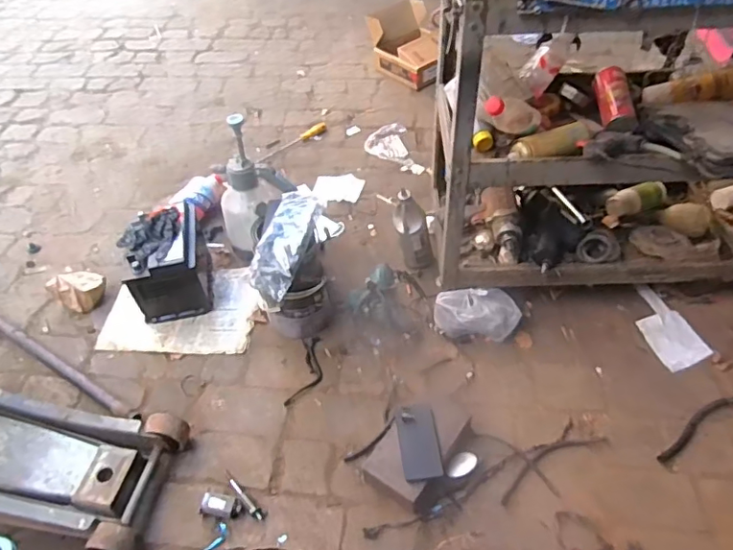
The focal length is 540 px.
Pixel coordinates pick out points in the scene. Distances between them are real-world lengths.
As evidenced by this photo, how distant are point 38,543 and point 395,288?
883 millimetres

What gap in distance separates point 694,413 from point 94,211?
5.615 ft

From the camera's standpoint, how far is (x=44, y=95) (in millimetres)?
2160

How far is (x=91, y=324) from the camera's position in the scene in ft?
4.517

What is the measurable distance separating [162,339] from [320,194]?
2.057 feet

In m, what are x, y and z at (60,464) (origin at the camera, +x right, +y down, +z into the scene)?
(-0.581, 0.360, 1.022)

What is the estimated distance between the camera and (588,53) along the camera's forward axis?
82.67 inches

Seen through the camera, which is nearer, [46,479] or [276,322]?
[46,479]

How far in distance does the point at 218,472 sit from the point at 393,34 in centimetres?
174.8

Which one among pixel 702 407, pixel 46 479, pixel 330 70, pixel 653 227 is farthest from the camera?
pixel 330 70

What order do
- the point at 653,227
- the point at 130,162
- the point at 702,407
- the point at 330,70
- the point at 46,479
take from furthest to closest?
1. the point at 330,70
2. the point at 130,162
3. the point at 653,227
4. the point at 702,407
5. the point at 46,479

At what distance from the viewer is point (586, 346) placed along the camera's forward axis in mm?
1261

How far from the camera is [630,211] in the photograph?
1.289 meters

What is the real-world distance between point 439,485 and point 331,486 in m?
0.212

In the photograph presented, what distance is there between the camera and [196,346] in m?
1.294

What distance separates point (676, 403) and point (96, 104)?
2148mm

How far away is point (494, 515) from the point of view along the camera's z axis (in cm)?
99.7

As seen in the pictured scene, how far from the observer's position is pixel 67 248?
61.67 inches

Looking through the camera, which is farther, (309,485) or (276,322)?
(276,322)

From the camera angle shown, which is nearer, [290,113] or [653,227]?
[653,227]

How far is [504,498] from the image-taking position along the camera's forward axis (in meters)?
1.018

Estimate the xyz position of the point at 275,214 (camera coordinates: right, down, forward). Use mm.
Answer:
(-213, -142, 1275)

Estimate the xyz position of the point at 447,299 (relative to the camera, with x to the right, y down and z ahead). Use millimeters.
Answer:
(187, 58, 1236)
